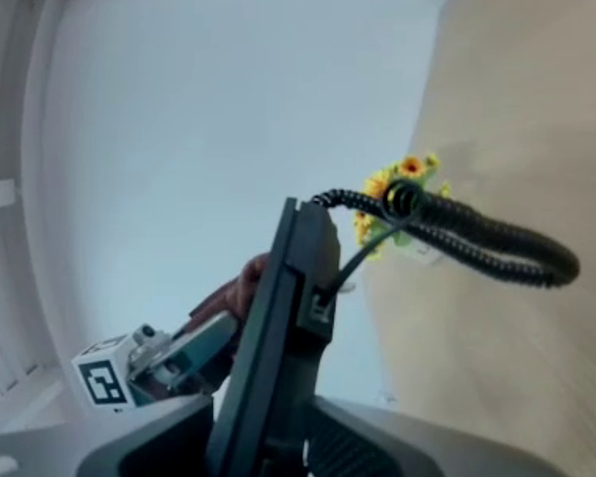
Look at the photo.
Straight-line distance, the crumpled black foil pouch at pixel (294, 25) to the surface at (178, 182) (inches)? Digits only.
Crumpled black foil pouch not visible.
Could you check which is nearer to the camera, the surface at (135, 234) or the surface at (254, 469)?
surface at (254, 469)
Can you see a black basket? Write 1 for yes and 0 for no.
0
